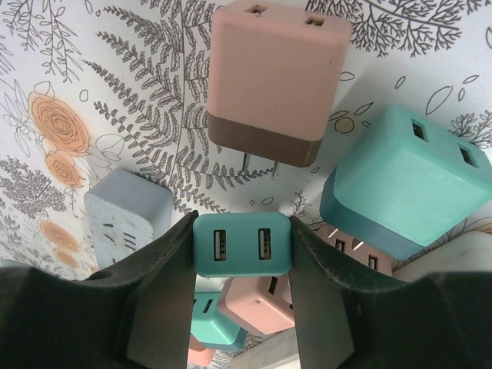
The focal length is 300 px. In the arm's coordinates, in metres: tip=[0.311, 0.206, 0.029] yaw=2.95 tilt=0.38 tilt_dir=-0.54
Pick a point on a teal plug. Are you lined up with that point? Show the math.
Teal plug: at (242, 246)
Going straight down, the gripper lands at: (256, 198)
Gap right in the image ≈ 0.009 m, after correcting for the viewing angle (in raw pixels, the point is left of the landing spot)
Gap up in the image ≈ 0.014 m, after correcting for the viewing angle (in raw pixels, the point is below the landing spot)
Image right, in the arm's axes = (cos(yaw), sin(yaw)) = (cos(2.95), sin(2.95)) = (-0.982, 0.190)
Image up, in the arm's axes = (-sin(yaw), cos(yaw)) = (-0.190, -0.982)
Move = gap right · image right + gap up · image up = 0.009 · (-0.982, 0.190) + 0.014 · (-0.190, -0.982) = (-0.011, -0.012) m
New position = tip + move = (0.311, 0.206) + (-0.011, -0.012) = (0.300, 0.194) m
Length of the move = √((-0.011)² + (-0.012)²) = 0.016 m
Lined up (within 0.02 m)? 0.016 < 0.02, so yes
